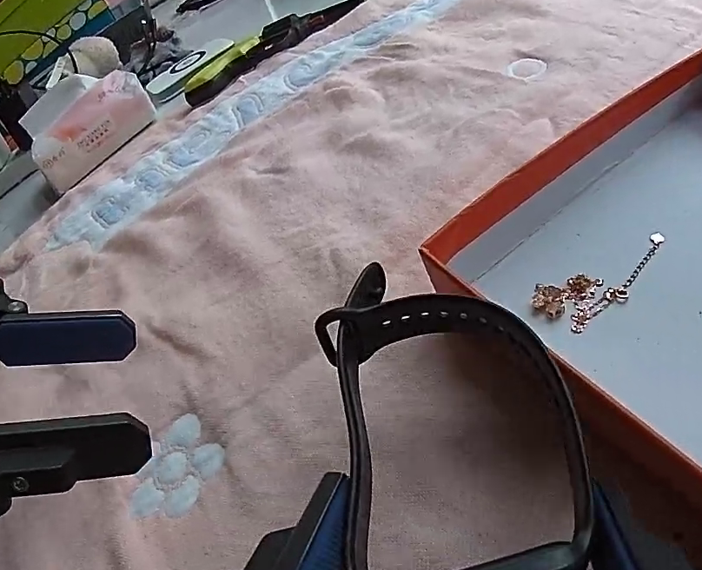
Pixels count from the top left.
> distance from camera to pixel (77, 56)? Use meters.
Looks like 0.582 meters.
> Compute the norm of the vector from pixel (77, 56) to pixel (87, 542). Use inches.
Roughly 24.3 inches.
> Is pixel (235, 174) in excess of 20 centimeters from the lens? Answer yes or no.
Yes
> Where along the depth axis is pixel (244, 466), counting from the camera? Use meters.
That's 0.177 meters.
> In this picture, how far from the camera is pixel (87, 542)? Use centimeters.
Roughly 17.7 centimeters.
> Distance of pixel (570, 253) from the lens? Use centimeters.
It's roughly 18.5 centimeters from the lens.
